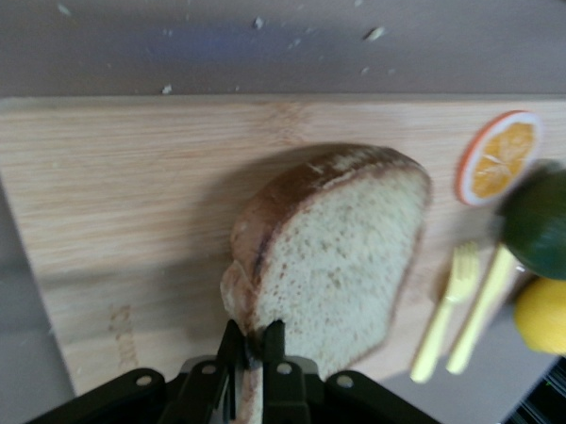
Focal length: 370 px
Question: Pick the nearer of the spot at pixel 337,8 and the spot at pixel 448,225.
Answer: the spot at pixel 337,8

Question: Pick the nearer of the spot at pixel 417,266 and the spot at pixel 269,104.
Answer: the spot at pixel 269,104

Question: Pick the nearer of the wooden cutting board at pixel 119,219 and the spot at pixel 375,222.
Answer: the wooden cutting board at pixel 119,219

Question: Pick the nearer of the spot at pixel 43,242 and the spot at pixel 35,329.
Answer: the spot at pixel 43,242

